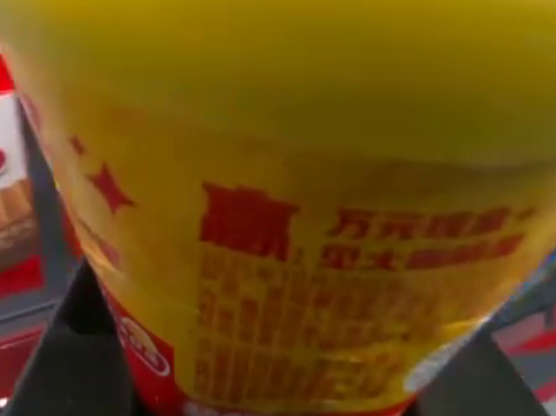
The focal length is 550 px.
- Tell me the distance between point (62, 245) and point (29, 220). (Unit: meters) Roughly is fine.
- 0.04m.
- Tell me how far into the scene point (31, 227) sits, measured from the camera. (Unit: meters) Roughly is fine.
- 0.27m.
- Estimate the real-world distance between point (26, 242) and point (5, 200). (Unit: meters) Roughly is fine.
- 0.04m.
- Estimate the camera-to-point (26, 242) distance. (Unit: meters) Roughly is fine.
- 0.28m.
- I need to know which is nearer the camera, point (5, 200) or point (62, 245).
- Point (5, 200).
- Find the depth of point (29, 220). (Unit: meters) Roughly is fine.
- 0.27m.
